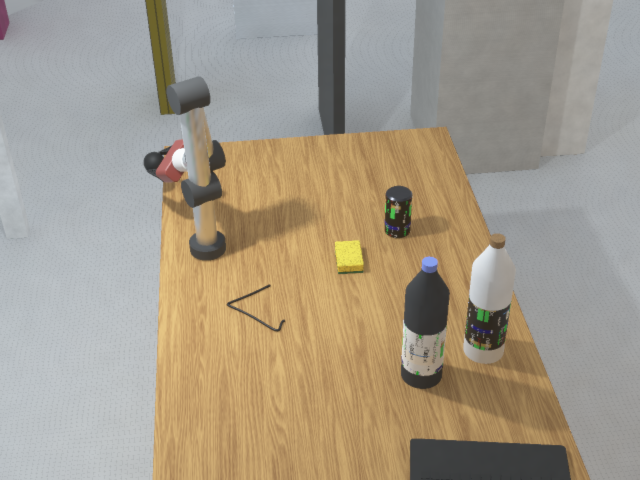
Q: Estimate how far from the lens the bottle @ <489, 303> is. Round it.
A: about 2.0 m
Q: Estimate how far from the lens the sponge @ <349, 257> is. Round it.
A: about 2.3 m
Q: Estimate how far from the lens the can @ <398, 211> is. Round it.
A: about 2.3 m
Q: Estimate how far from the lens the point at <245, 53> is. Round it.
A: about 4.6 m
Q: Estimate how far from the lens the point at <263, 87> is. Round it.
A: about 4.4 m
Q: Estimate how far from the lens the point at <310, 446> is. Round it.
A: about 1.9 m
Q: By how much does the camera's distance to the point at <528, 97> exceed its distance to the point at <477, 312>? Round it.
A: about 1.6 m
